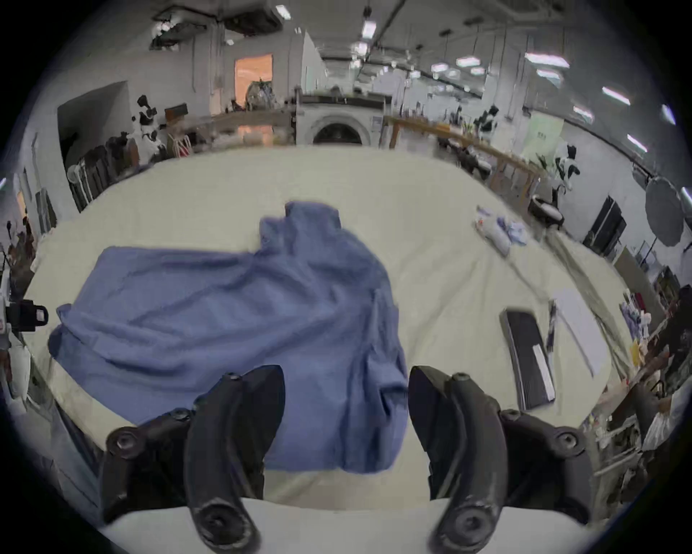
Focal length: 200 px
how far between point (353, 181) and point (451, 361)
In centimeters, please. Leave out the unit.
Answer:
49.9
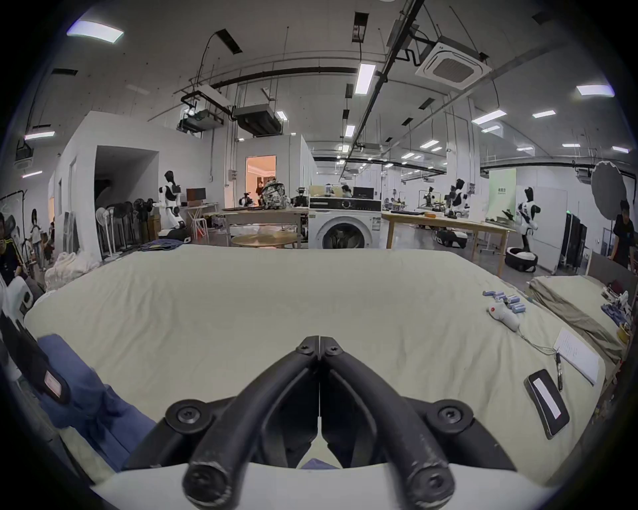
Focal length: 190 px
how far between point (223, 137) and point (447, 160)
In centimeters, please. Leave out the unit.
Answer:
778.8
